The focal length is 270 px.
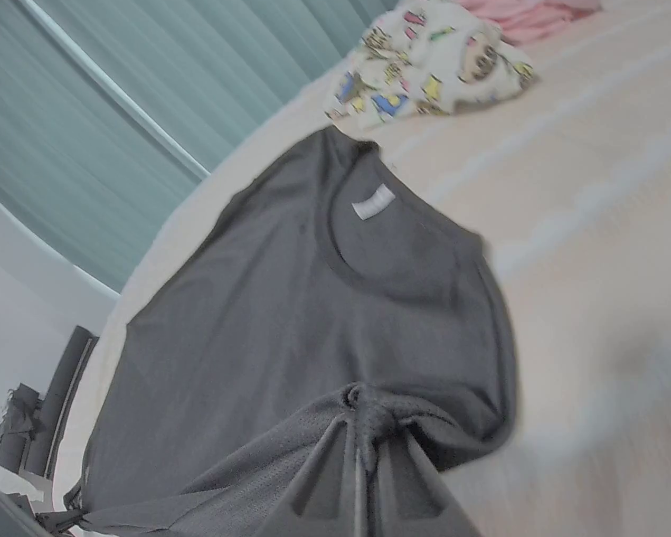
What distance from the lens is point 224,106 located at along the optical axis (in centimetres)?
136.3

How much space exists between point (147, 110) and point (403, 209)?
182.3 cm

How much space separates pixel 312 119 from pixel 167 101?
133.2 cm

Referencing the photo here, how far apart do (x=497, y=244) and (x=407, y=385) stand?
82mm

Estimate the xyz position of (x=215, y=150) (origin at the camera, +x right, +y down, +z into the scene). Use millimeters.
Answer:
(-733, -711, 1524)

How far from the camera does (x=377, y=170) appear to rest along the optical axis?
0.228 metres

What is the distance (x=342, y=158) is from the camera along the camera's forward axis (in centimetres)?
27.4

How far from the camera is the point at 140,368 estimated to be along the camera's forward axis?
320 millimetres

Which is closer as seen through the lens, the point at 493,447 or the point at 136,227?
the point at 493,447

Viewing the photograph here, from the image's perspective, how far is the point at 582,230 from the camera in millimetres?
96

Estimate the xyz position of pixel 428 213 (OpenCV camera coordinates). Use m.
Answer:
(0.058, -0.034, 0.162)

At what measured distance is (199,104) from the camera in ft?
4.378

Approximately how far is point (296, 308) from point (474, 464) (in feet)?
0.457

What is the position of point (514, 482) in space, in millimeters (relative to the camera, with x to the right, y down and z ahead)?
(59, 72, 65)

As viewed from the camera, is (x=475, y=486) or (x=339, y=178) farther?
(x=339, y=178)

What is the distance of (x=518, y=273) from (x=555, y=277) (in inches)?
0.66

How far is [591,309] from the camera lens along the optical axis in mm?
78

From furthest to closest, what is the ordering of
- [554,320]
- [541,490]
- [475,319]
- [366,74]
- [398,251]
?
[366,74], [398,251], [475,319], [554,320], [541,490]

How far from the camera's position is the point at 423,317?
0.415 ft

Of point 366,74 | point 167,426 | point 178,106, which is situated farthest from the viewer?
point 178,106

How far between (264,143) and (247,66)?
92.1cm

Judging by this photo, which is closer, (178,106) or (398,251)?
(398,251)

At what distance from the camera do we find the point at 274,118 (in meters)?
1.018
